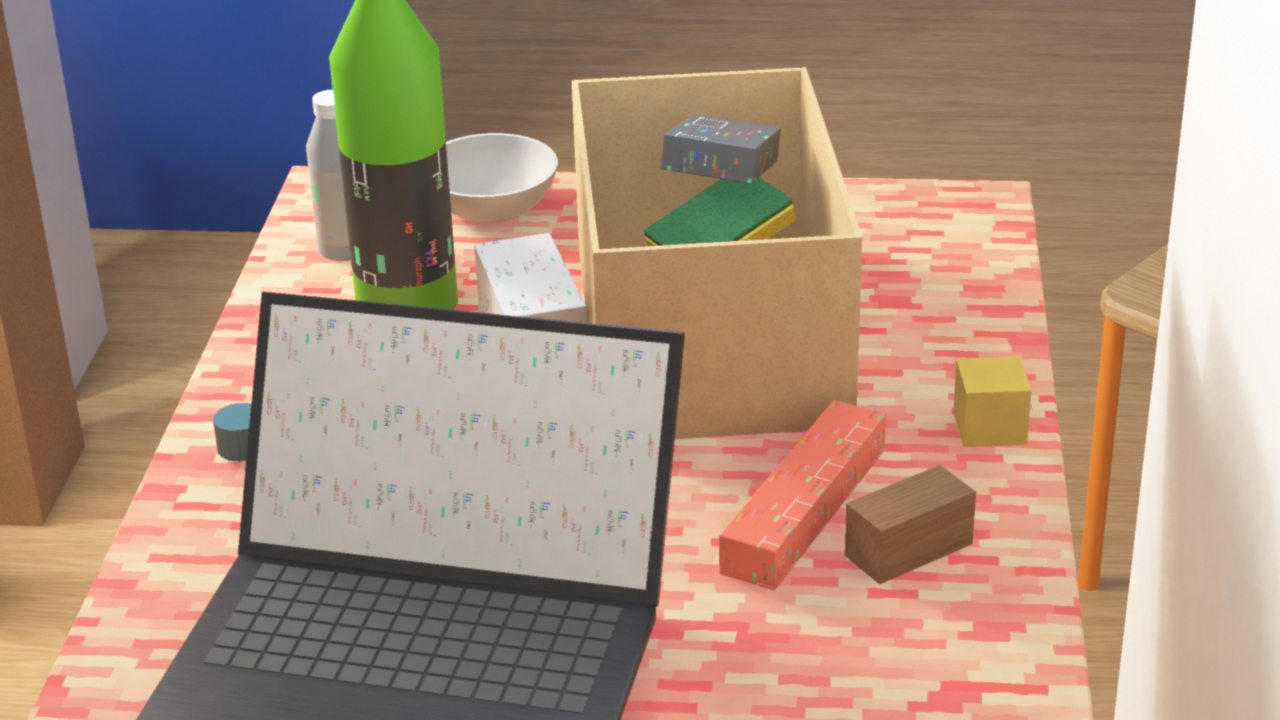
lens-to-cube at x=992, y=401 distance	1.72 meters
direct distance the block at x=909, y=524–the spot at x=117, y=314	2.47 meters
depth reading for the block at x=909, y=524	1.58 meters
